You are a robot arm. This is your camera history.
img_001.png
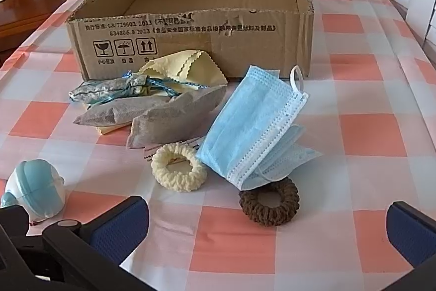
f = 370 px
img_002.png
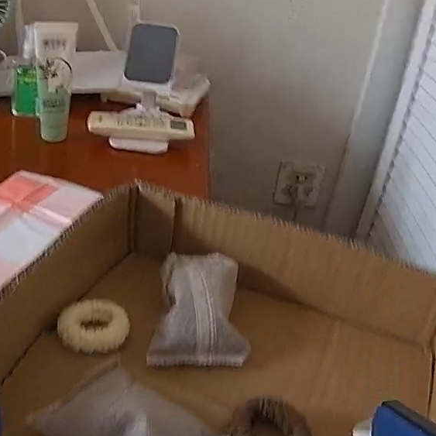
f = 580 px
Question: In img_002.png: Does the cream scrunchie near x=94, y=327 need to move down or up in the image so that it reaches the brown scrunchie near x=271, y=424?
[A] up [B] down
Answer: B

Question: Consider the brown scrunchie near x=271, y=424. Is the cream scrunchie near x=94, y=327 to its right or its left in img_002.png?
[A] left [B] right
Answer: A

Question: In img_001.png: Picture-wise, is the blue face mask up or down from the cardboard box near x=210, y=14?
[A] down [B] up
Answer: A

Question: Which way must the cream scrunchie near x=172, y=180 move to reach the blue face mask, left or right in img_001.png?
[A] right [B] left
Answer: A

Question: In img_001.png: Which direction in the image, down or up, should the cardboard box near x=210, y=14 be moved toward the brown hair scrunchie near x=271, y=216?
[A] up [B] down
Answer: B

